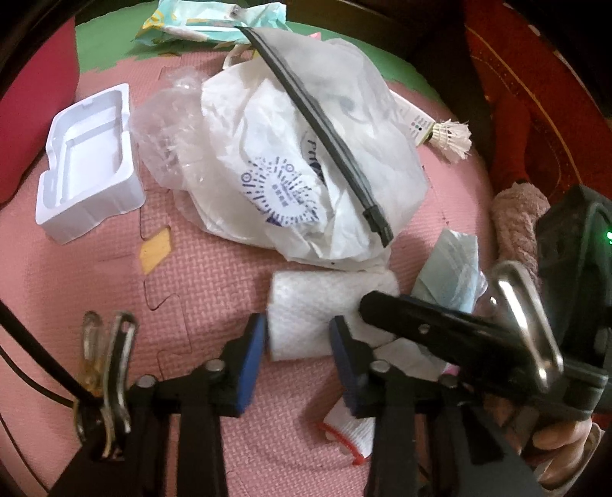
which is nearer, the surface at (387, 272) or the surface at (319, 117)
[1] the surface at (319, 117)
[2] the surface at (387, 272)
1

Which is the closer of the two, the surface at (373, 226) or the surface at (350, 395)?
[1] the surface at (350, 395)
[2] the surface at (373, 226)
1

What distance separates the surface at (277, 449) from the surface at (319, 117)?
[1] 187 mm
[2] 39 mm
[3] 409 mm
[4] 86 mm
1

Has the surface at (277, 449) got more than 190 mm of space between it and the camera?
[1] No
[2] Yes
1

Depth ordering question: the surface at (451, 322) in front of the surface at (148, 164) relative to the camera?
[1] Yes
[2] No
1

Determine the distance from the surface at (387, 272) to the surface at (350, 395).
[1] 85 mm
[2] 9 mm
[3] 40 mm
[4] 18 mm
1

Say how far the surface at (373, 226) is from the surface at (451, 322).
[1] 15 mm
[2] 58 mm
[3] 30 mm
2

